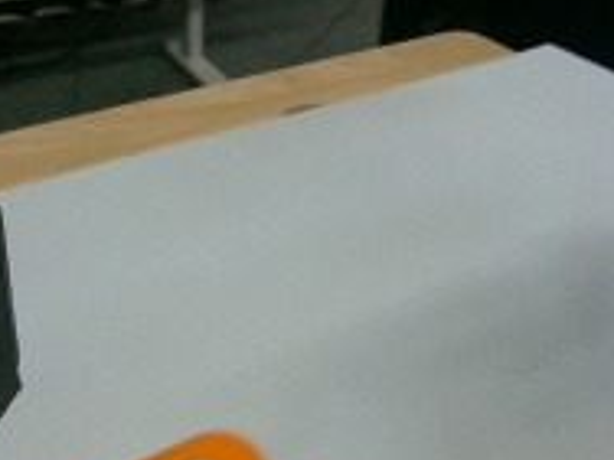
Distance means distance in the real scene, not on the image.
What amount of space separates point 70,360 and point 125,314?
3.4cm

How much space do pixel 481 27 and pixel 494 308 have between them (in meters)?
1.10

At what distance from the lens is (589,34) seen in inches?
44.34

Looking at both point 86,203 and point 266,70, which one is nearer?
point 86,203

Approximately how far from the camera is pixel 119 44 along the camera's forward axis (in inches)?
80.31

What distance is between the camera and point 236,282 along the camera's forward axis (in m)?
0.35

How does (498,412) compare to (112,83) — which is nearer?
(498,412)

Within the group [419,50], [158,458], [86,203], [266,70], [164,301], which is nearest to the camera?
[158,458]

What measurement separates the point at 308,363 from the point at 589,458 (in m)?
0.12

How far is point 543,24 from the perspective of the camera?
3.960 feet

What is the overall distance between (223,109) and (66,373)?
0.28 m

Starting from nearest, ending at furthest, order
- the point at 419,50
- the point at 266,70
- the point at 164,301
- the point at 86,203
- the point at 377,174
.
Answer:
1. the point at 164,301
2. the point at 86,203
3. the point at 377,174
4. the point at 419,50
5. the point at 266,70

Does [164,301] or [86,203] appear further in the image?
[86,203]

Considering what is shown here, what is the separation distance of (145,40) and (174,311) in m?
1.89

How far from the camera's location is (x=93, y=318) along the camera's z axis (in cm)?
32.2

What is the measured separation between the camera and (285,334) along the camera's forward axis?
326 millimetres

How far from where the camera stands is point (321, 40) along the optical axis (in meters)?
2.18

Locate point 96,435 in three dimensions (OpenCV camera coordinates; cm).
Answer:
(-8.2, 7.9, 27.4)

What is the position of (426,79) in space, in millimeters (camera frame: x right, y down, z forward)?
(93, -118, 555)

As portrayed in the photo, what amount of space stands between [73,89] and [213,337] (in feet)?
5.34

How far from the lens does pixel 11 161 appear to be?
0.45 meters

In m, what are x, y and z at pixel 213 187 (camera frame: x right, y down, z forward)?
(-0.055, -0.025, 0.414)

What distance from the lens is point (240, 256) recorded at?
0.37 m
